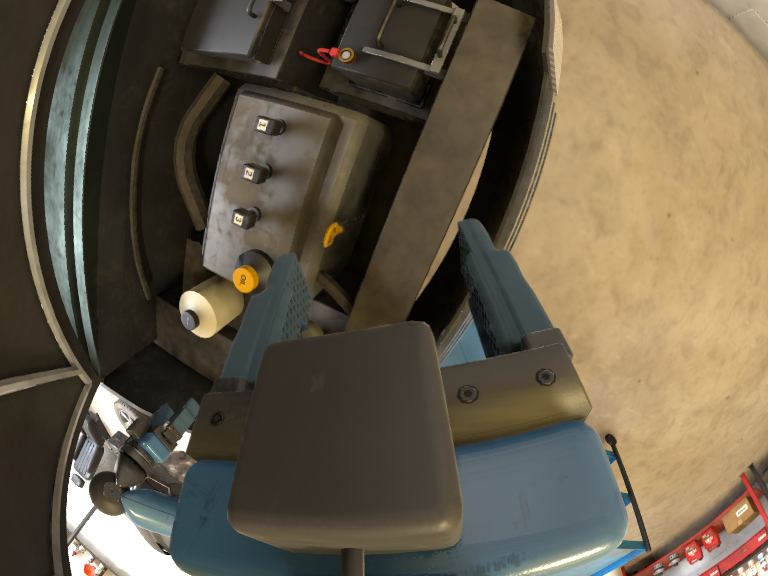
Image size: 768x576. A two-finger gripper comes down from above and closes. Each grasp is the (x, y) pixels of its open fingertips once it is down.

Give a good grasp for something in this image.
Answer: [[246, 231], [249, 201]]

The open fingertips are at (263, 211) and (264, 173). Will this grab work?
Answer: No

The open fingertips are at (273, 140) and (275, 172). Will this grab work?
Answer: No

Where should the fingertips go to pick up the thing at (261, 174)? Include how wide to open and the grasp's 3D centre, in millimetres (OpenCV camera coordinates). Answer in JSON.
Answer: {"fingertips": [[256, 156], [260, 187]], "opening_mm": 66, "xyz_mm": [-257, -236, 618]}

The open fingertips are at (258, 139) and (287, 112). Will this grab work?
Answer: Yes

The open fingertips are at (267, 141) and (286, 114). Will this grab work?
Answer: Yes

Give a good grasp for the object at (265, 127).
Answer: [[268, 138], [276, 113]]

